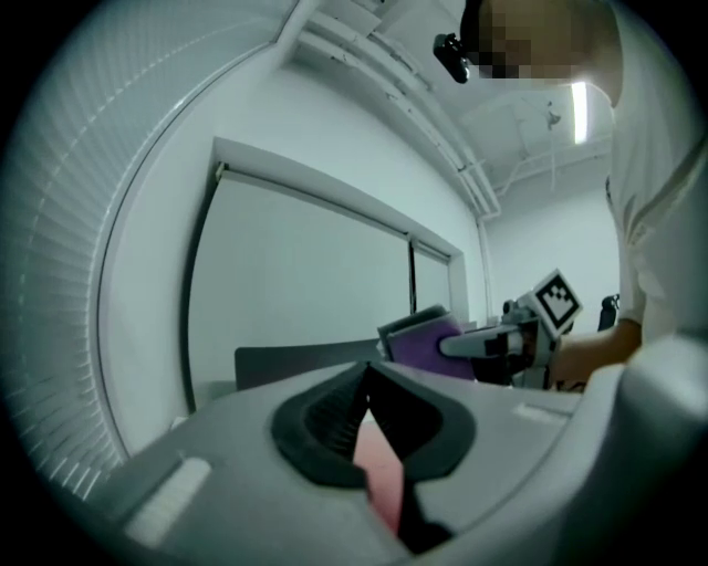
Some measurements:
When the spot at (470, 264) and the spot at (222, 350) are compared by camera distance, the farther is the spot at (470, 264).
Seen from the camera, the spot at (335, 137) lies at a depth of 85 centimetres.
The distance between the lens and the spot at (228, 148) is 53 centimetres.
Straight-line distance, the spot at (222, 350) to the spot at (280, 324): 27 centimetres.
